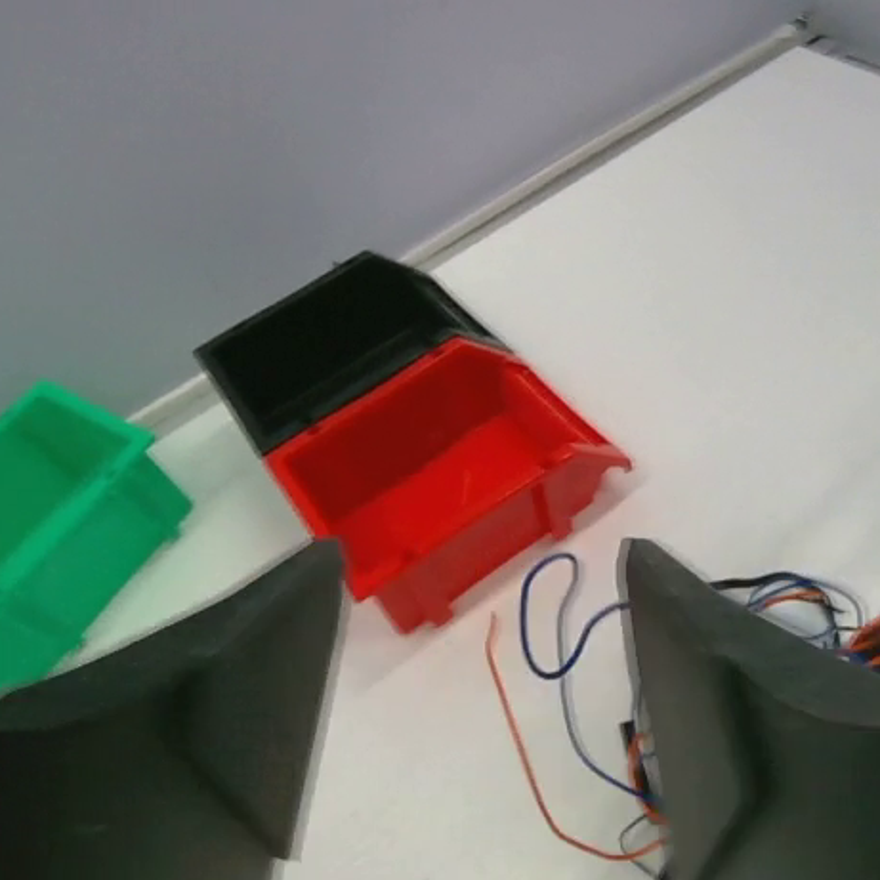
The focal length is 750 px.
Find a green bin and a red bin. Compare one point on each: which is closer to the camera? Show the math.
Green bin: pixel (41, 558), depth ≈ 42.5 cm
Red bin: pixel (460, 462), depth ≈ 50.4 cm
Depths: 42.5 < 50.4
Closer to the camera: green bin
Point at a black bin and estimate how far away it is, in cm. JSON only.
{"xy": [304, 357], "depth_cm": 54.6}
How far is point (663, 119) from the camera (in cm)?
71.1
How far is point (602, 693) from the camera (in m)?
0.40
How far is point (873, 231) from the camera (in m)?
0.57
